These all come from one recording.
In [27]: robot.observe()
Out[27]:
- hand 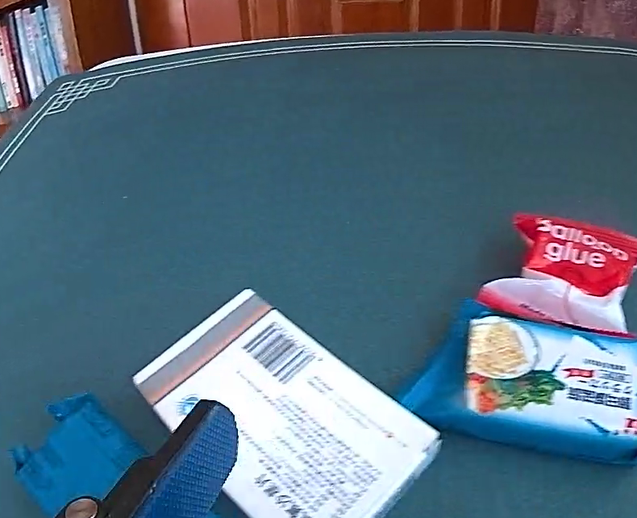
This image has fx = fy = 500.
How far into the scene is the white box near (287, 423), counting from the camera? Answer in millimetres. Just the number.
164
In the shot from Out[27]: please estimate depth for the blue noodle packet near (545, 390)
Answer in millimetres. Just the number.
156
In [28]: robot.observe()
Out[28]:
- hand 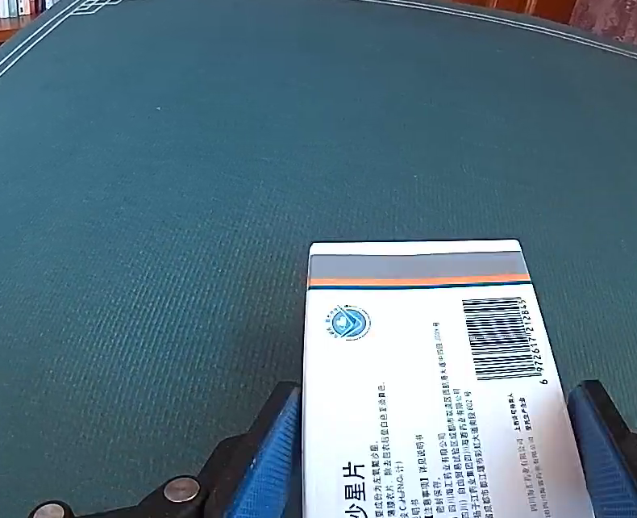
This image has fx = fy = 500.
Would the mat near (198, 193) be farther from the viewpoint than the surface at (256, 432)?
yes
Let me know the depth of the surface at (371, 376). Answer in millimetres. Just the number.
115
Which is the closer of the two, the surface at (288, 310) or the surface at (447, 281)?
surface at (447, 281)
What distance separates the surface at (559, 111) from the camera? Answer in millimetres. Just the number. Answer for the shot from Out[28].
300
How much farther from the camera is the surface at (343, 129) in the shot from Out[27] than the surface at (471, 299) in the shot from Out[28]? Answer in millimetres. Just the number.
212
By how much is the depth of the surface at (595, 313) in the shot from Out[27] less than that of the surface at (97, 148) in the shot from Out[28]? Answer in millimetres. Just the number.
72
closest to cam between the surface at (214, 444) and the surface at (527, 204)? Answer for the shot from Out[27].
surface at (214, 444)
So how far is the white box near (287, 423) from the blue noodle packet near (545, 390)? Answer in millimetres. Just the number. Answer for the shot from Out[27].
91
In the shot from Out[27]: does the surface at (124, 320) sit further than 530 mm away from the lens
no
